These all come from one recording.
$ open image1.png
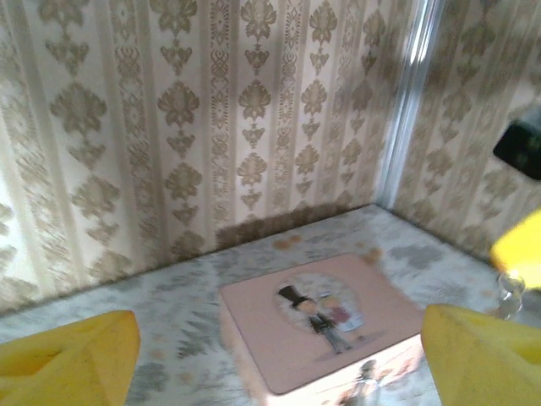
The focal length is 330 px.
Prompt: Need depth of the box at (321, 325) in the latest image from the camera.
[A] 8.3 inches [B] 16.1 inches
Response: [B]

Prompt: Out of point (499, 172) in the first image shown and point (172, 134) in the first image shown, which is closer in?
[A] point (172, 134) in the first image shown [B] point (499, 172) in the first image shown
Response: [A]

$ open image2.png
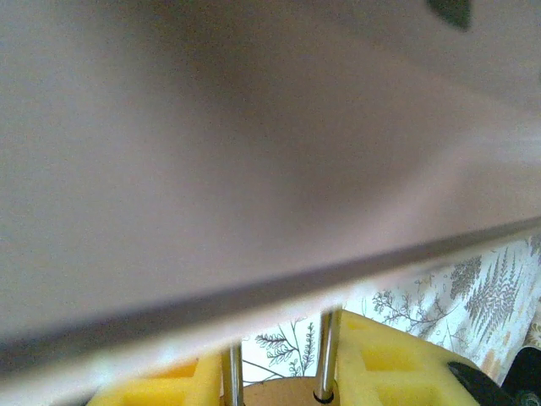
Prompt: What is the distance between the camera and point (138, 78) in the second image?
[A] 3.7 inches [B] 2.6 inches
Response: [A]

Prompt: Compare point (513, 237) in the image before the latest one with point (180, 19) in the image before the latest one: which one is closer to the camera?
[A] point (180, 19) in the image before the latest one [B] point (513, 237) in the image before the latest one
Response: [B]

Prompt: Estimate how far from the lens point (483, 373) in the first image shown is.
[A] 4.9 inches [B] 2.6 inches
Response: [B]

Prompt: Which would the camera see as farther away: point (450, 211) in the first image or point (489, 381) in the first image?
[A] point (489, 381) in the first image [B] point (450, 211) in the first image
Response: [B]

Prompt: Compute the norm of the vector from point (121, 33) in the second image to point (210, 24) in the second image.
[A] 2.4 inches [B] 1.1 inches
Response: [B]

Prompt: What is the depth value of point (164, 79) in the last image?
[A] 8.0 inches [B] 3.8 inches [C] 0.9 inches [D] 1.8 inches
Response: [B]

